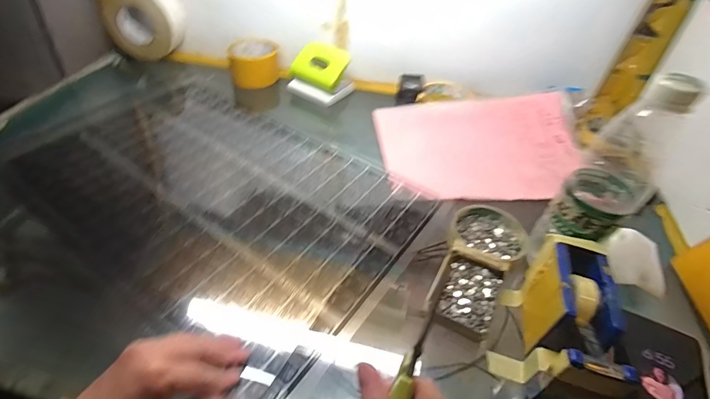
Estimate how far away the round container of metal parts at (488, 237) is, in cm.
46.8
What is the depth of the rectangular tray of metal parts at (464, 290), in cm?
40.3
